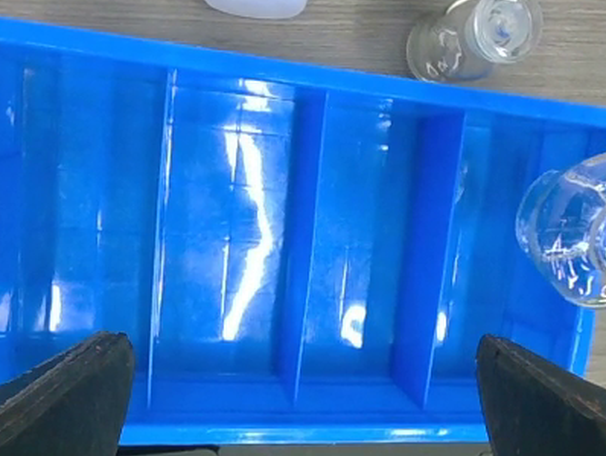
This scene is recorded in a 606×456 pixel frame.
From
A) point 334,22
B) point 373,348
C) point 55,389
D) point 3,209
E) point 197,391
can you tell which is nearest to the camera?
point 55,389

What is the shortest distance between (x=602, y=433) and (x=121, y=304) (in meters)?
0.328

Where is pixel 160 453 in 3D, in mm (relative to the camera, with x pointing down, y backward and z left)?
(150, -389, 95)

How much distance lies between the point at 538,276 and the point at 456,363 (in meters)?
0.087

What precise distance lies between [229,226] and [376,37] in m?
0.153

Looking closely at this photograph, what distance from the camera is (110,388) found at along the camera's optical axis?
13.2 centimetres

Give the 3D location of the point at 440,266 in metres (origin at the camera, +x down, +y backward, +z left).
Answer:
(0.023, -0.356, -0.083)

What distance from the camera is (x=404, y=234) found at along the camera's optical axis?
405mm

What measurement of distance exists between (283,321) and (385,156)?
12.7cm

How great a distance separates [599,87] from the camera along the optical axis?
1.399 ft

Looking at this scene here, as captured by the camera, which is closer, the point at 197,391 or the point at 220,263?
the point at 197,391

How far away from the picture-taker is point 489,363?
137 millimetres

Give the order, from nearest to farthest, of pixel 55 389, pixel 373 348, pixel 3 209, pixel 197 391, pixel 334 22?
1. pixel 55 389
2. pixel 3 209
3. pixel 197 391
4. pixel 334 22
5. pixel 373 348

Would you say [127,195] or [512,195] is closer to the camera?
[127,195]

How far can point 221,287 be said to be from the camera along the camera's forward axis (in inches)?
15.14

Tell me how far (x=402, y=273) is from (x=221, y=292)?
0.404 ft

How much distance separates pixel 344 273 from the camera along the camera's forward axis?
40.0 cm

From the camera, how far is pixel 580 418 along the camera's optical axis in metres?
0.091

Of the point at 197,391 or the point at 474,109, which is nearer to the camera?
the point at 474,109

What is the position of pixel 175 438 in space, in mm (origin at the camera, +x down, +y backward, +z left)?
(109, -302, 66)

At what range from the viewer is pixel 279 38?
376 millimetres

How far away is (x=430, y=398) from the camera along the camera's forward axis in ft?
1.233

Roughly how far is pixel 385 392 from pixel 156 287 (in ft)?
0.527
